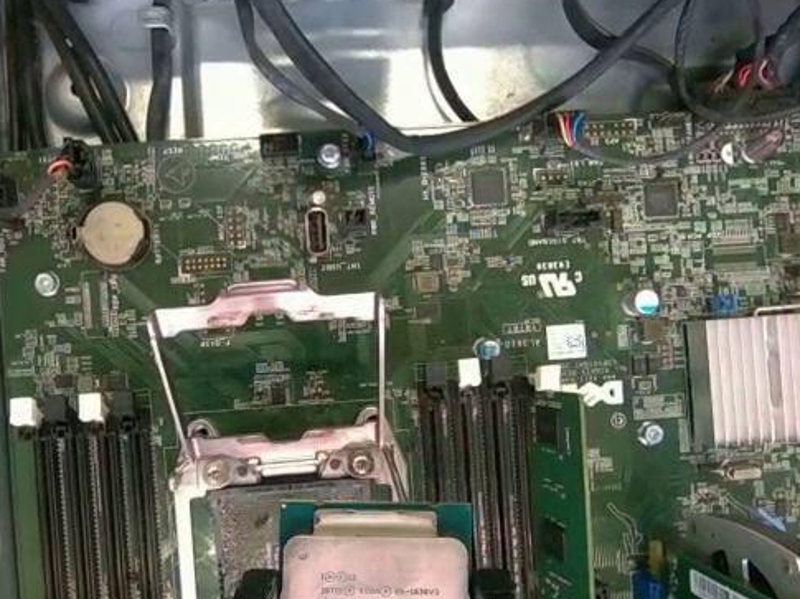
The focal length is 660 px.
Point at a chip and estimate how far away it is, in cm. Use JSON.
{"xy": [663, 192], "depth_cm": 21.8}
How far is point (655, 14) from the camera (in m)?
0.20
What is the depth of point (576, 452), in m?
0.18
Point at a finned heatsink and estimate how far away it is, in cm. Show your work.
Location: (762, 373)
Edge pixels: (760, 316), (769, 441)
Apparent size = √((769 - 760)² + (441 - 316)²) = 125 px
True size ≈ 4.0 cm
Distance = focal length · true size / apparent size = 660 · 4.0 / 125 = 21.1 cm
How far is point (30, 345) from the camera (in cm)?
21.1
